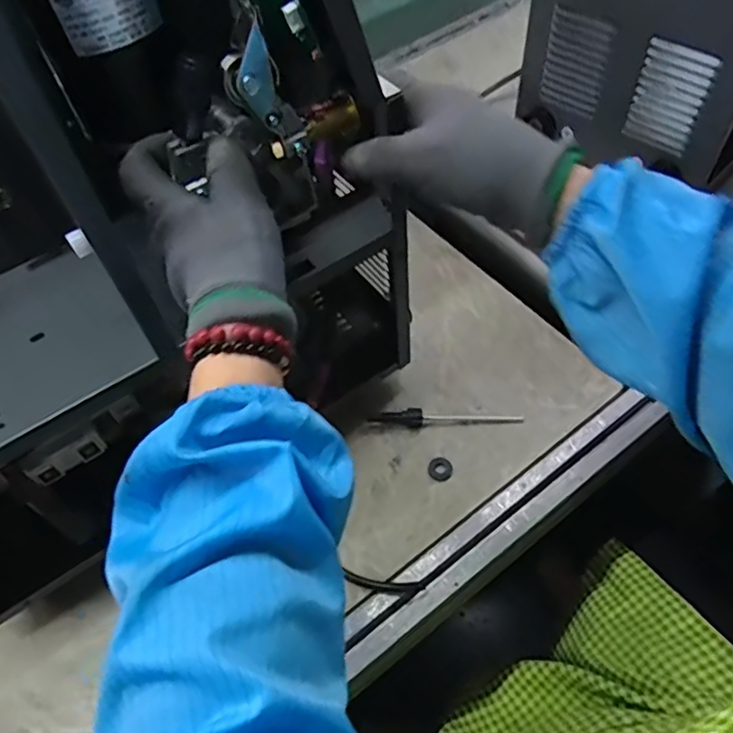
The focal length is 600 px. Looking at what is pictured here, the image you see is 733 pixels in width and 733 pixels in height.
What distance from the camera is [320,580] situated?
0.28 metres

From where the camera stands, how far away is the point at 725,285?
0.30 metres

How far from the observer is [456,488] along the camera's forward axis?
0.55 metres

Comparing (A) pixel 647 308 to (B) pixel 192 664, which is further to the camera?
(A) pixel 647 308

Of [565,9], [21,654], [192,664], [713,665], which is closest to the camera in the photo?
[192,664]

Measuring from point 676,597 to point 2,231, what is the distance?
68.3 cm

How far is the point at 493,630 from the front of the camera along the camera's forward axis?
3.898 ft

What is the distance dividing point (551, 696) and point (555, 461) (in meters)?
0.24

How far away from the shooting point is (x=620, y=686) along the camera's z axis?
560 millimetres

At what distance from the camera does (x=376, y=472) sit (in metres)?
0.56

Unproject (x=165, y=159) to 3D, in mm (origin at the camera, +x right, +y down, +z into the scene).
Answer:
(-123, -127, 370)

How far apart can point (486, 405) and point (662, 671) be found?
29.6cm

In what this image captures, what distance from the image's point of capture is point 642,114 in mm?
645

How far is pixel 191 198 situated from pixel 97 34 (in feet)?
0.33

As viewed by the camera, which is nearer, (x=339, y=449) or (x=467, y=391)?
(x=339, y=449)

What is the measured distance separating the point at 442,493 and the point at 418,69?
2.305 ft

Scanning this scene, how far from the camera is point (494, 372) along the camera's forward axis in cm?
61.9

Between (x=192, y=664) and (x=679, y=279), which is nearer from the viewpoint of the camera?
(x=192, y=664)

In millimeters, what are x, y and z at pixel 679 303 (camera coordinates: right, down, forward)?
(155, -31, 300)

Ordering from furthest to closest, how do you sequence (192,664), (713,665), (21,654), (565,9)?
(565,9) > (713,665) > (21,654) > (192,664)

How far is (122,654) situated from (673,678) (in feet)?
1.72

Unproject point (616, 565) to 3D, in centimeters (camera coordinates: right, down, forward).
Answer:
(28.1, 22.3, 67.9)

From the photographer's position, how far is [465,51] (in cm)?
94.4
